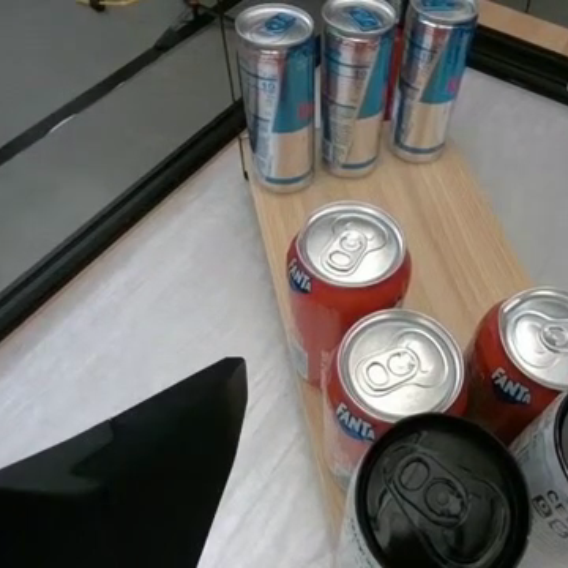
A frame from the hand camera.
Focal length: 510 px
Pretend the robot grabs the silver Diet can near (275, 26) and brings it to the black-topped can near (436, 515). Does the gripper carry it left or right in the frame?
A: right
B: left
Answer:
A: right
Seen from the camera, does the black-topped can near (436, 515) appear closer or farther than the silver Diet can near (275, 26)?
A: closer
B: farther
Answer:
A: closer
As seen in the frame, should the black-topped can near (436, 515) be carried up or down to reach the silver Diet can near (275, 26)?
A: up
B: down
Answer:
A: up
